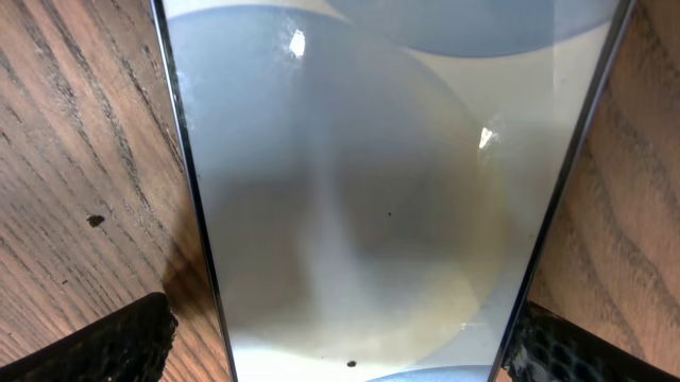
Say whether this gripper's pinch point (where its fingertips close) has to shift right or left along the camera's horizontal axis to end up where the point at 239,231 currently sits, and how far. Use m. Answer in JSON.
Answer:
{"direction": "left", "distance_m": 0.024}

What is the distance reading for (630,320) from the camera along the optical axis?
9.6 cm

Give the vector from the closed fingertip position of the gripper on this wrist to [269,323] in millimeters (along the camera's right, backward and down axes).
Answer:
(-19, -1, 3)

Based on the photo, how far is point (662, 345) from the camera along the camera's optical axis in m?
0.10

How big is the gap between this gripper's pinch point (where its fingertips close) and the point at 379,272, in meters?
0.02

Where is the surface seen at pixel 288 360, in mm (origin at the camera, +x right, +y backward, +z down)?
(-16, -103, 50)

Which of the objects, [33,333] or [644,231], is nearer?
[644,231]

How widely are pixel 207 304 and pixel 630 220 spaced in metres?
0.11

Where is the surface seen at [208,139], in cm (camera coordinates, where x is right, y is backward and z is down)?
(-2.8, -7.3, -1.1)

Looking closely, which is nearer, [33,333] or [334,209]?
[334,209]

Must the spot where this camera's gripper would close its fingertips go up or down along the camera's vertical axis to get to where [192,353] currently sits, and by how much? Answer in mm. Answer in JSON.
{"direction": "down", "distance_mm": 18}

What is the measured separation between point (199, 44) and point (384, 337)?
0.279 ft

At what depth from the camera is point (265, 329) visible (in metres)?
0.10

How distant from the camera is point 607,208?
79 millimetres

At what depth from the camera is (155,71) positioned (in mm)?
68

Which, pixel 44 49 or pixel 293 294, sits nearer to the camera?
pixel 44 49

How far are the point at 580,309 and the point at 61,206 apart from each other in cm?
13.9

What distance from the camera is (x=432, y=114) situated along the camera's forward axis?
0.225ft

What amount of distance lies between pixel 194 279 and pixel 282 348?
0.106 feet

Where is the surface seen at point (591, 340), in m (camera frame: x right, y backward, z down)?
(0.050, -0.068, 0.030)

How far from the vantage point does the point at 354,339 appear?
3.82 inches

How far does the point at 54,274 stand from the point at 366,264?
8.6 centimetres

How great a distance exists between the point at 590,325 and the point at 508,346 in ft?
0.08

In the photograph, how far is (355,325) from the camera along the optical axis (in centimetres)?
9.4

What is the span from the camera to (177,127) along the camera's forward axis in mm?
73
